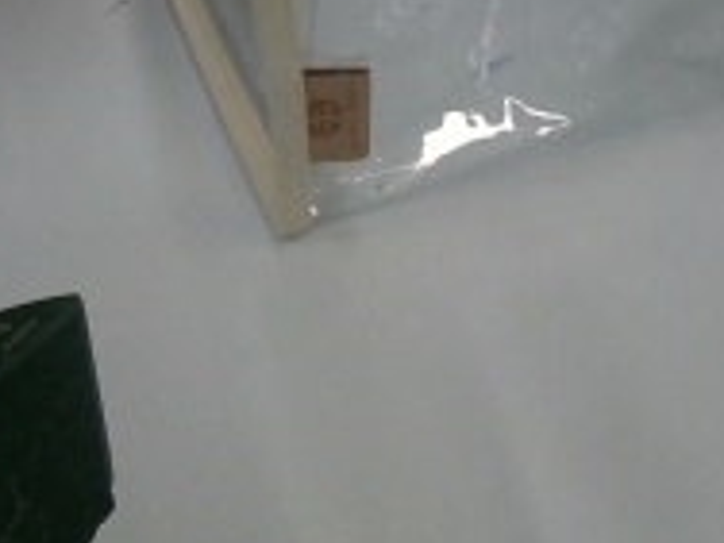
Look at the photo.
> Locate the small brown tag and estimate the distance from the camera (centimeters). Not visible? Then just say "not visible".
column 336, row 113, 23.0 cm
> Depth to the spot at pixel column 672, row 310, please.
The camera is 23.5 cm from the spot at pixel column 672, row 310.
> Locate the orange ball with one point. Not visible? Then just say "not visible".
not visible
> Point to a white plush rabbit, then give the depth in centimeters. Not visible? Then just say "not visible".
not visible
